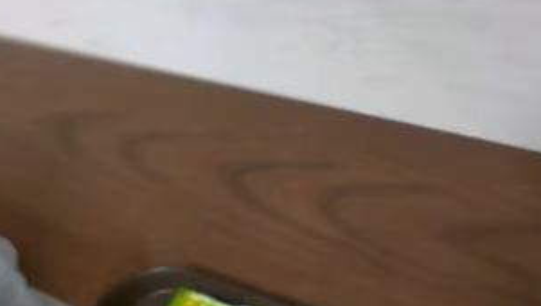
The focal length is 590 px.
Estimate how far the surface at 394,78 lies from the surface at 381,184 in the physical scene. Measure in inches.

3.6

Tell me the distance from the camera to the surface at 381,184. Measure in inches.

18.7

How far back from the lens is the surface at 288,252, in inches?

17.5

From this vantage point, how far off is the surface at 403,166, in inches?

19.1

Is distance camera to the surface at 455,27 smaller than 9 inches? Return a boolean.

false

